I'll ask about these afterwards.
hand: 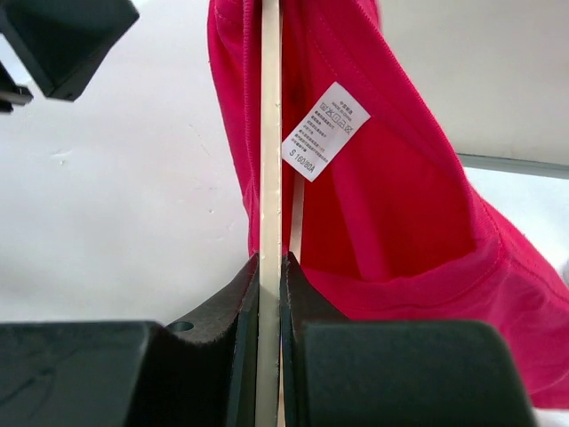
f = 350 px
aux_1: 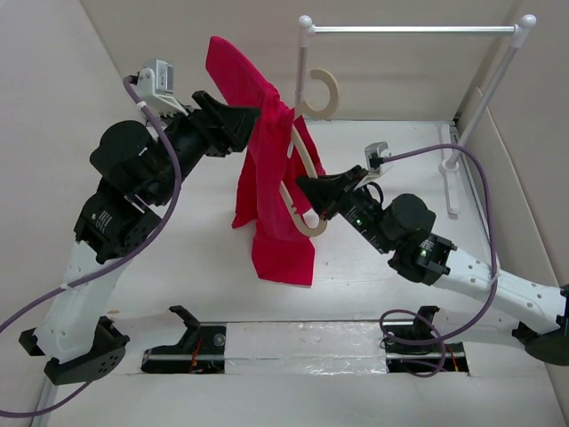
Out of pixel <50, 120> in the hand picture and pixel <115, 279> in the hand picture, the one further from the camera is pixel <115, 279> in the hand picture.
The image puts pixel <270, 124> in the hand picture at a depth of 12.4 centimetres.
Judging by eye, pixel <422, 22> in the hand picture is 64.9 centimetres from the camera.
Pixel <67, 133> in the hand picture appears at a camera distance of 59.7 centimetres.
